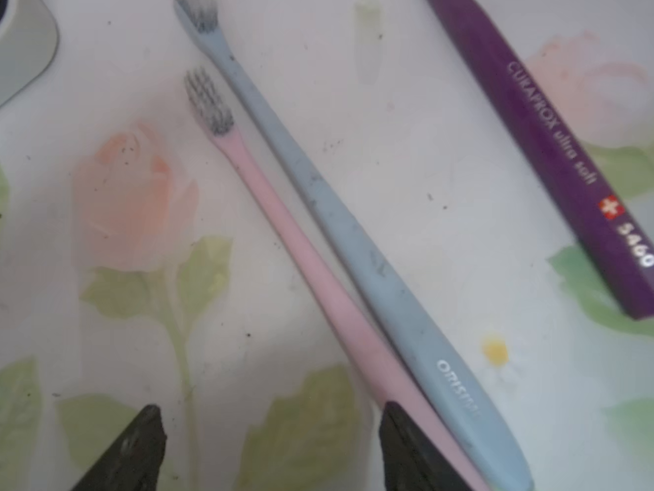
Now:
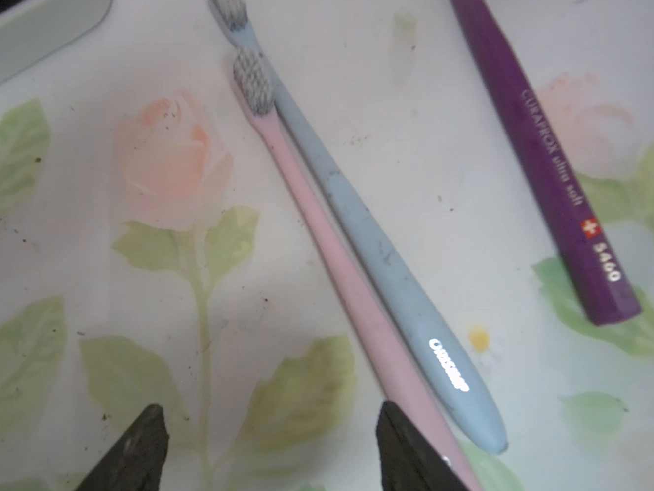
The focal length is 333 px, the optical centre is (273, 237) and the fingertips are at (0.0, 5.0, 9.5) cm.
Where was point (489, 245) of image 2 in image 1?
[494, 241]
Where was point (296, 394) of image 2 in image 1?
[293, 437]
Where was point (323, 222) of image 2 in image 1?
[301, 241]
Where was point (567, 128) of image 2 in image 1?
[567, 97]
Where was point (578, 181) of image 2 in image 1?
[588, 155]
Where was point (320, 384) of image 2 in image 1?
[318, 422]
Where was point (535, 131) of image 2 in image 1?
[530, 106]
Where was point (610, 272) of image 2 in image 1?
[642, 256]
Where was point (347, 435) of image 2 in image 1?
[355, 481]
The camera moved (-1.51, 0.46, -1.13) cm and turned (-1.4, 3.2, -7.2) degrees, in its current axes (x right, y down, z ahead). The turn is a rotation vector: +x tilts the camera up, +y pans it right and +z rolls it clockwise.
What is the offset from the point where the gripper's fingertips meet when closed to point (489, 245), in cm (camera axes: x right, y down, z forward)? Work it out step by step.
Same point in image 1: (494, 241)
Lens distortion: small
Corrected for the turn = (494, 241) rotated by (1.4, -3.2, 7.2) degrees = (466, 258)
Parallax in x = 466 - 489 = -23 px
Pixels from centre = 466 - 273 = 193 px
Depth = (focal length × move right - pixels from centre × move ahead) / parallax = (333 × (-1.51) - 193 × (-1.13)) / (-23) = (-502.83 - (-218.09)) / (-23) = -284.74 / (-23) = 12.4 cm
Right of the camera = (x - centre x) × depth / focal length = (489 - 273) × 12.4 / 333 = 8.0 cm
Down from the camera = (y - centre y) × depth / focal length = (245 - 237) × 12.4 / 333 = 0.3 cm
Offset = (right, down, depth) - fingertips = (8.0, 0.3, 12.4) - (0.0, 5.0, 9.5) = (8.0, -4.7, 2.9) cm
Would the fingertips close on that exact spot? no
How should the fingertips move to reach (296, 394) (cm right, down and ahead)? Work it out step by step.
Same point in image 1: (293, 437)
Lens distortion: small
Corrected for the turn = (293, 437) rotated by (1.4, -3.2, 7.2) degrees = (250, 426)
Parallax in x = 250 - 296 = -46 px
Pixels from centre = 250 - 273 = -23 px
Depth = (focal length × move right - pixels from centre × move ahead) / parallax = (333 × (-1.51) - (-23) × (-1.13)) / (-46) = (-502.83 - 25.99) / (-46) = -528.82 / (-46) = 11.5 cm
Right of the camera ≈ 0.8 cm
Down from the camera ≈ 5.1 cm
Offset = (right, down, depth) - fingertips = (0.8, 5.1, 11.5) - (0.0, 5.0, 9.5) = (0.8, 0.1, 2.0) cm
Would the fingertips close on that exact spot? no
